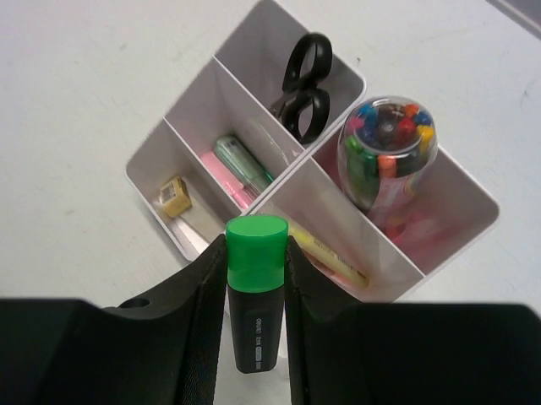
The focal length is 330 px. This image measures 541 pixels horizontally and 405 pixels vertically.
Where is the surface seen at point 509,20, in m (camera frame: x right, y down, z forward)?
(0.263, -0.207, 0.362)

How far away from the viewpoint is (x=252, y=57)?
0.807ft

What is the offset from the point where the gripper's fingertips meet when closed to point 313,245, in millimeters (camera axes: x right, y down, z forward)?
(35, 9, 72)

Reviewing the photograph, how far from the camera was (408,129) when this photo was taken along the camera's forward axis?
0.15 m

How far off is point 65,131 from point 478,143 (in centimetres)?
41.4

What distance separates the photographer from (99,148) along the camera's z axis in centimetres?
32.9

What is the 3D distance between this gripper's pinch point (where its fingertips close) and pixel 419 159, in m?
0.09

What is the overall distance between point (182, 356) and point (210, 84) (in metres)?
0.21

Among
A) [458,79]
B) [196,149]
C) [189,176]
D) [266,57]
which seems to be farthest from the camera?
[458,79]

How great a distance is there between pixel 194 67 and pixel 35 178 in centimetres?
19.6

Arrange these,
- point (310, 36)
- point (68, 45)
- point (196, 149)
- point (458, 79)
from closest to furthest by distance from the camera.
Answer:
point (310, 36), point (196, 149), point (458, 79), point (68, 45)

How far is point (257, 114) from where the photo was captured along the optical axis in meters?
0.22

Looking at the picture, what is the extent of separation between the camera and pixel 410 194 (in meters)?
0.17

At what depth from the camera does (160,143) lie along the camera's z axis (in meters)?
0.25

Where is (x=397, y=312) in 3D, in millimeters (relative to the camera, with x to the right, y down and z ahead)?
(13, 11, 33)

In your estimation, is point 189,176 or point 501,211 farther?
point 189,176

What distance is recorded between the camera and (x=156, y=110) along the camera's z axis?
34.0 cm

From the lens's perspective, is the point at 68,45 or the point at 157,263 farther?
the point at 68,45

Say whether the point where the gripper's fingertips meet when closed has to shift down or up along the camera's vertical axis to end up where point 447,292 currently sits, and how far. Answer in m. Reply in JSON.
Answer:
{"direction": "down", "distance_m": 0.057}

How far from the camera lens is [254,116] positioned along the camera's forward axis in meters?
0.23

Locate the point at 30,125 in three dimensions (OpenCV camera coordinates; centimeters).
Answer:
(-24.9, -8.5, 33.8)

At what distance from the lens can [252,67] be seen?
255 millimetres

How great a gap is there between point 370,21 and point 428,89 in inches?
4.11

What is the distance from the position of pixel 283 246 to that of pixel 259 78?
0.18 metres

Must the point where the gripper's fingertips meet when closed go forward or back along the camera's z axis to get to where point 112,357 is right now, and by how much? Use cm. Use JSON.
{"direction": "back", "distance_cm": 10.6}

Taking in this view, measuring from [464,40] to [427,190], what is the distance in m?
0.26
